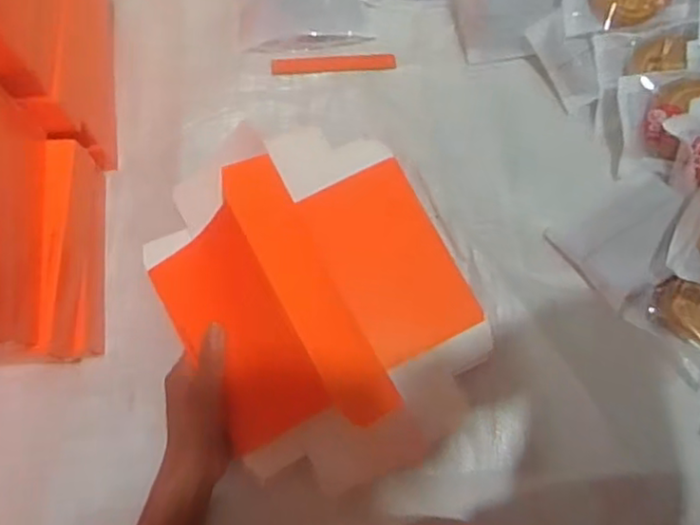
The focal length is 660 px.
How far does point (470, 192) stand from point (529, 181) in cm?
5.5

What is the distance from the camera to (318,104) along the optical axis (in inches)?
25.03

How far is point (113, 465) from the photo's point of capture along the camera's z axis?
1.783ft

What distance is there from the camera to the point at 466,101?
2.063 ft

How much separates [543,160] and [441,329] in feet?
0.629

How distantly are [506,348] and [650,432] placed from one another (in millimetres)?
126

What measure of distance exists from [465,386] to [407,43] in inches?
13.17

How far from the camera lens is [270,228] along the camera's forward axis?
0.497 m

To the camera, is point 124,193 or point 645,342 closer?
point 645,342

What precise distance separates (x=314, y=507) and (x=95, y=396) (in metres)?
0.209

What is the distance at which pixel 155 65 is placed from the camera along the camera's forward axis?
25.01 inches

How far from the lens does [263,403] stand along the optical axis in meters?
0.526

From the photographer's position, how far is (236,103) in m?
0.620

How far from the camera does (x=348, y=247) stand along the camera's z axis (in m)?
0.532

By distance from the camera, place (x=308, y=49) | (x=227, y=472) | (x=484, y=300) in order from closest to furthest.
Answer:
(x=227, y=472)
(x=484, y=300)
(x=308, y=49)

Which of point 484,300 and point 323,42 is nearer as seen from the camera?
point 484,300

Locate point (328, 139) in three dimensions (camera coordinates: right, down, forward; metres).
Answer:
(-0.021, -0.116, 0.623)

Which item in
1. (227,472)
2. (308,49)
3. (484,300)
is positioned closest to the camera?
(227,472)

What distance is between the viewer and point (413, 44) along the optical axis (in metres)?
0.651

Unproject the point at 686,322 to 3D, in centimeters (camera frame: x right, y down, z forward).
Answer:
(27.6, 4.9, 55.9)

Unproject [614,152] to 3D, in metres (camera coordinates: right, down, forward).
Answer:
(0.239, -0.100, 0.608)

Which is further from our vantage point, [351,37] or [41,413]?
[351,37]

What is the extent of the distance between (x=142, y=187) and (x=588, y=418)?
43.5cm
